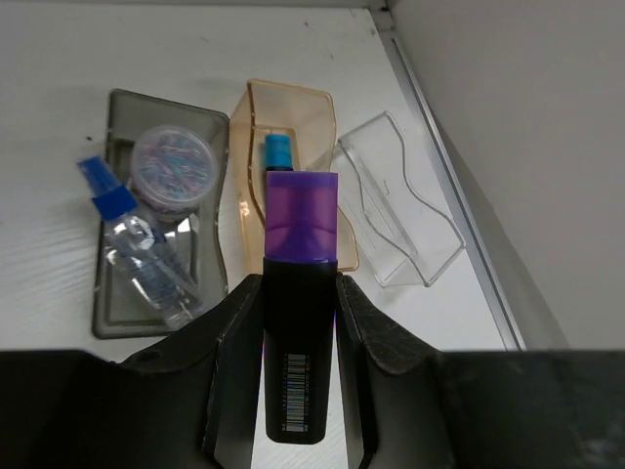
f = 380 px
Query: From the camera, how far is the spot at (x=450, y=116)?
Result: 532 mm
Query: What distance is there between the spot at (x=158, y=187) and the spot at (x=423, y=199)?
Result: 319 mm
Query: am i right that the spot at (x=100, y=204) is further from camera than the spot at (x=423, y=199)
Write 1 for yes and 0 for no.
Result: 0
Query: The spot at (x=49, y=278) is how far from the camera?
Result: 260 mm
Query: The spot at (x=100, y=204) and the spot at (x=8, y=242): distance?
Result: 80 mm
Query: What's the distance from my viewpoint to the spot at (x=294, y=364)?
Result: 141 mm
Query: How far away from the viewer does the spot at (x=8, y=242) sit?
Result: 252 mm
Query: What depth would a depth sensor at the camera report for the spot at (x=158, y=187)?
Result: 253 mm
